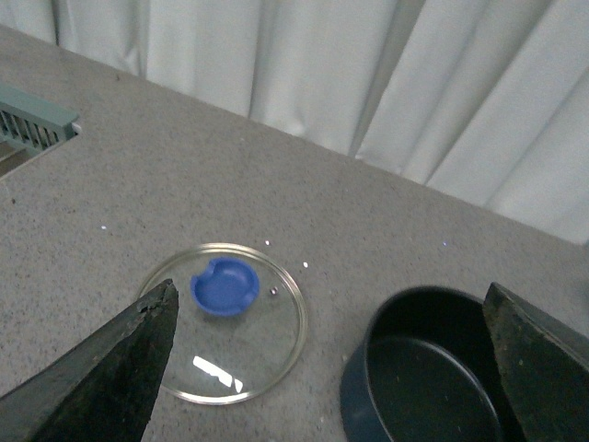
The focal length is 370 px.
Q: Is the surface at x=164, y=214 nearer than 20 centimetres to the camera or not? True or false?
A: False
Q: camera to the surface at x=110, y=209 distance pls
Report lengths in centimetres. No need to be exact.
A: Somewhere near 43 centimetres.
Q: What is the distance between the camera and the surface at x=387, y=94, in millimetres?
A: It's about 509 millimetres away.
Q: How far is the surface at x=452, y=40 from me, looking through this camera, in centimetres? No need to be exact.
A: I'd estimate 45 centimetres.
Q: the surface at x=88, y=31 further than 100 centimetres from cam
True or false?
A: False
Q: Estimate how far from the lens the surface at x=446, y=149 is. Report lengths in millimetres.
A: Roughly 555 millimetres.
